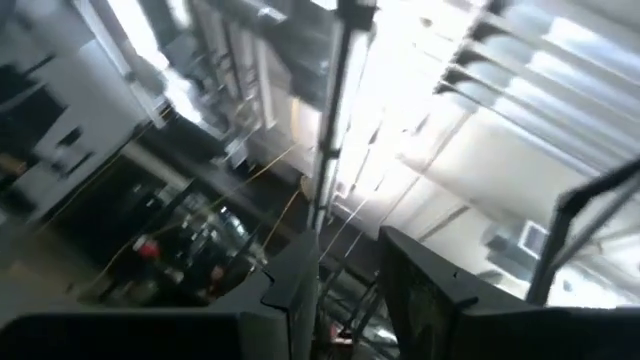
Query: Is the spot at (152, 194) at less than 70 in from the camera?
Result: Nope
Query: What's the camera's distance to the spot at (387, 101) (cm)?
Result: About 232.5 cm from the camera.
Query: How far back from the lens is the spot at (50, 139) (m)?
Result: Maybe 3.519 m.
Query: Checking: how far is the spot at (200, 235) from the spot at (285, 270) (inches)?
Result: About 179.6 in.
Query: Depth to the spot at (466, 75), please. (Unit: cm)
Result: Estimated at 189.6 cm.
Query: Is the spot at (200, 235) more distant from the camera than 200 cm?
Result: Yep
